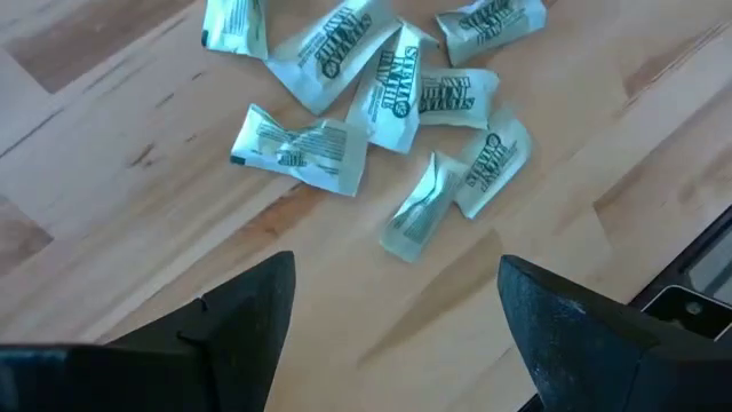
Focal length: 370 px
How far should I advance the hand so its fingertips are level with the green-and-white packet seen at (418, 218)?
roughly 3.6 inches
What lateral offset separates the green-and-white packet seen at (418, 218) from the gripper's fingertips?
right by 0.6 inches
